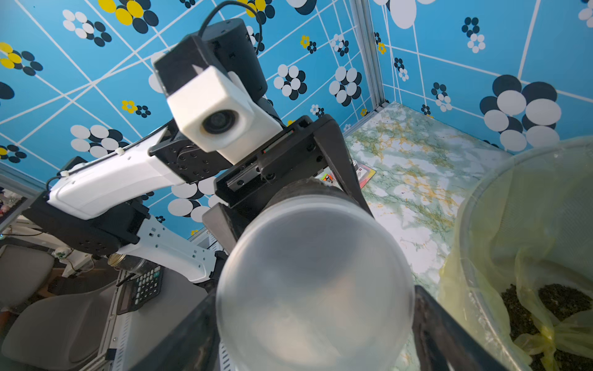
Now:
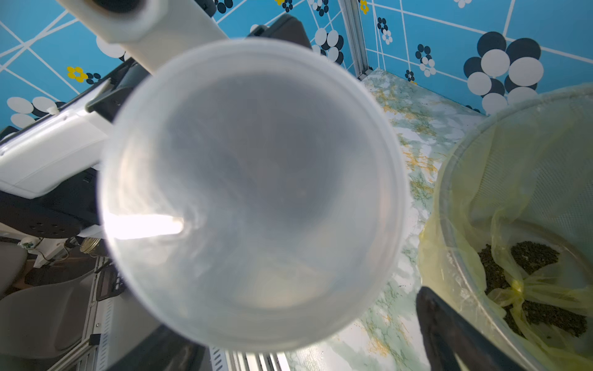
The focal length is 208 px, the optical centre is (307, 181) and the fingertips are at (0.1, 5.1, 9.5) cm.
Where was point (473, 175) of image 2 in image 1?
[492, 215]
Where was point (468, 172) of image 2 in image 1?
[487, 213]
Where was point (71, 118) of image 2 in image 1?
[134, 159]
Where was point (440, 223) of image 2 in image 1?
[461, 262]
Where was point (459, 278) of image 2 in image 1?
[482, 319]
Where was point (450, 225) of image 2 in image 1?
[471, 265]
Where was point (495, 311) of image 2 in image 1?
[520, 357]
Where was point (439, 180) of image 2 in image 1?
[458, 219]
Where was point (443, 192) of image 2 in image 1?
[463, 232]
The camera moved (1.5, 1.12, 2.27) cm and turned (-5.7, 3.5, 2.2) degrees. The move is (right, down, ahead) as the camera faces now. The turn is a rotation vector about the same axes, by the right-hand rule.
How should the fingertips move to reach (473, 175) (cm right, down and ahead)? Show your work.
Same point in image 1: (492, 215)
Lens distortion: small, but non-square pixels can throw off triangulation
Depth ≈ 25.2 cm
Right of the camera = (x − centre x) × depth ÷ focal length = (473 − 307) × 25.2 ÷ 208 = 20.1 cm
Down from the camera = (y − centre y) × depth ÷ focal length = (175 − 181) × 25.2 ÷ 208 = -0.7 cm
Offset = (right, down, depth) − fingertips = (20.1, -0.7, 25.2) − (0.1, 5.1, 9.5) = (20.0, -5.8, 15.7) cm
Would closing now pinch that exact spot? no
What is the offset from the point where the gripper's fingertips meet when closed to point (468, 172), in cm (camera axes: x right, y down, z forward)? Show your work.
Same point in image 1: (487, 213)
Lens distortion: small, but non-square pixels can throw off triangulation
Depth ≈ 24.2 cm
Right of the camera = (x − centre x) × depth ÷ focal length = (468 − 307) × 24.2 ÷ 208 = 18.7 cm
Down from the camera = (y − centre y) × depth ÷ focal length = (172 − 181) × 24.2 ÷ 208 = -1.0 cm
Offset = (right, down, depth) − fingertips = (18.7, -1.0, 24.2) − (0.1, 5.1, 9.5) = (18.6, -6.1, 14.7) cm
Would closing now pinch that exact spot? no
